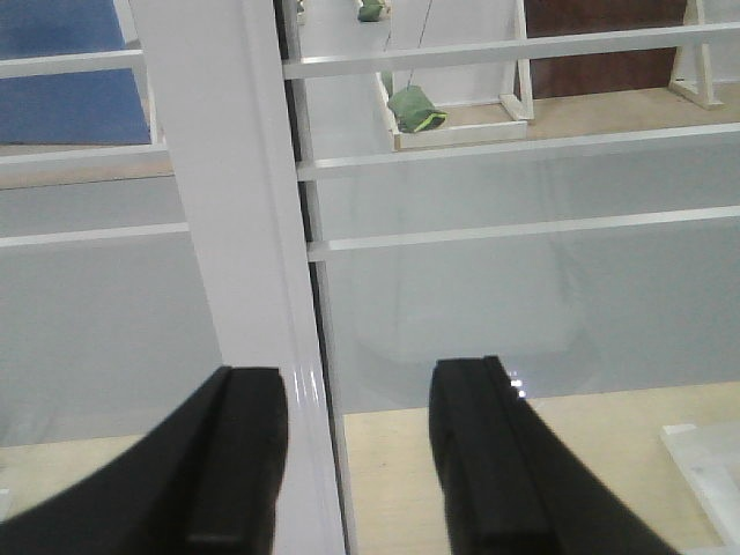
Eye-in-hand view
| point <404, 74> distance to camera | 36.5 centimetres |
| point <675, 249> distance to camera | 44.3 centimetres |
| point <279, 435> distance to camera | 9.9 centimetres |
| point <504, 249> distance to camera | 43.2 centimetres |
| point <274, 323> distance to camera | 43.5 centimetres |
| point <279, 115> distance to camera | 35.6 centimetres |
